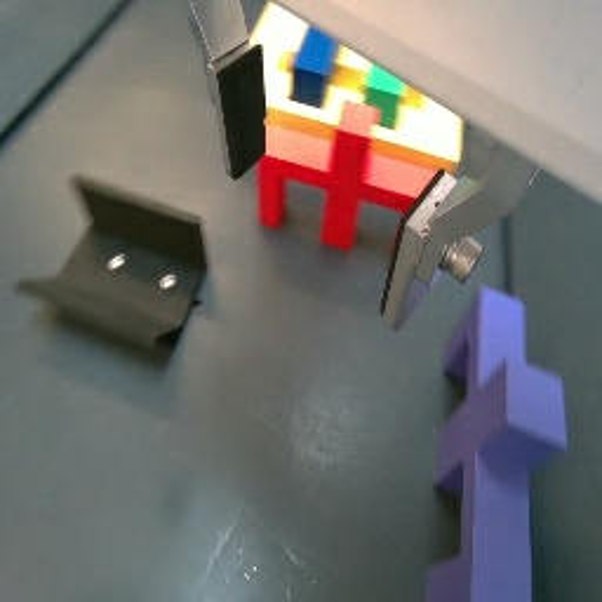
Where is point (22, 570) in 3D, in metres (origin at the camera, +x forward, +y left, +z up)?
(0.233, 0.174, -0.130)

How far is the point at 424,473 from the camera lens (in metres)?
0.272

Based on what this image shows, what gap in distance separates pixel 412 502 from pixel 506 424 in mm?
101

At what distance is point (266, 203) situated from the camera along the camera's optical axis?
1.137ft

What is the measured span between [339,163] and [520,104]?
0.242 m

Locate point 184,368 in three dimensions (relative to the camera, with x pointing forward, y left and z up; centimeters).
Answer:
(29.8, 8.9, -4.1)

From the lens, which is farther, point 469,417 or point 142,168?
point 142,168

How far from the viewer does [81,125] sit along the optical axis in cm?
41.4

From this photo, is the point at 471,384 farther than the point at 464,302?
No

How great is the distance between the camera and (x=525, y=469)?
0.208 m

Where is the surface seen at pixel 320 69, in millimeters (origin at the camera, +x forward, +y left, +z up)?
(344, -25, 163)

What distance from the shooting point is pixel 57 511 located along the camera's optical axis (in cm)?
24.8

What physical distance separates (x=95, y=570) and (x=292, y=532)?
0.129 m

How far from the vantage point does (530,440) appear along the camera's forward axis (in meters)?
0.189

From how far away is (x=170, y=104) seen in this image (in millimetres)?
438

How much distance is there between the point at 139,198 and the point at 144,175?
92 mm

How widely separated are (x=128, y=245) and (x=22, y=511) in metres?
0.175

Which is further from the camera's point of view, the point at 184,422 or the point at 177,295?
the point at 177,295

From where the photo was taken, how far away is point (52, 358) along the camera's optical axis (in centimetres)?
29.5

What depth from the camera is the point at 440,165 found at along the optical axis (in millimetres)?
346

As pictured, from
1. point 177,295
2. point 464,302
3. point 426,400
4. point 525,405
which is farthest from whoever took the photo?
point 464,302

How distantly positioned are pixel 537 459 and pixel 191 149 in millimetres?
376

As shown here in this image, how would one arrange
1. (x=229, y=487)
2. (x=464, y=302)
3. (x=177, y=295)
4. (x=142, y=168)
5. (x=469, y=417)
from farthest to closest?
1. (x=142, y=168)
2. (x=464, y=302)
3. (x=177, y=295)
4. (x=229, y=487)
5. (x=469, y=417)
